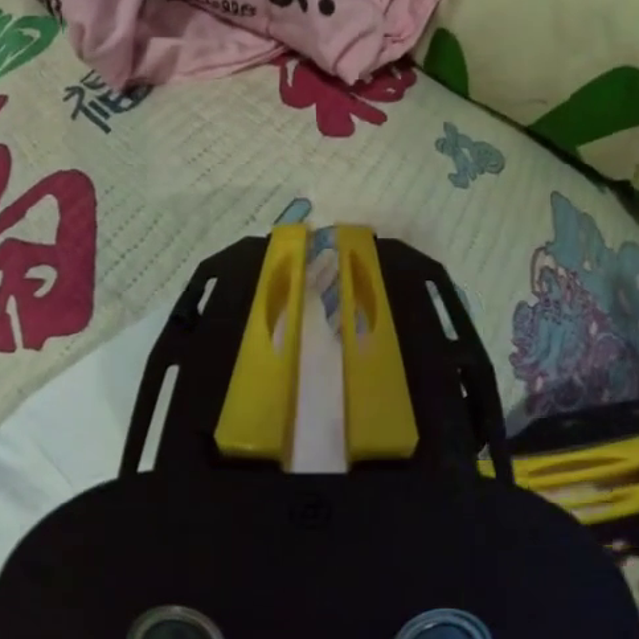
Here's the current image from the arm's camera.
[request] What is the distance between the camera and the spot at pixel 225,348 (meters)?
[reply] ~0.083 m
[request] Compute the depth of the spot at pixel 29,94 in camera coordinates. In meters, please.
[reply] ~0.203 m
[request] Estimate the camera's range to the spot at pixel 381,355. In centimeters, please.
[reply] ~8.3 cm
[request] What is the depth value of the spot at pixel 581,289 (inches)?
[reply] ~9.4 in
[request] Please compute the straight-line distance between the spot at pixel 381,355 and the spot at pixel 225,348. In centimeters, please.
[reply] ~3.4 cm
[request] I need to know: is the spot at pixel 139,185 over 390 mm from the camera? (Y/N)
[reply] N
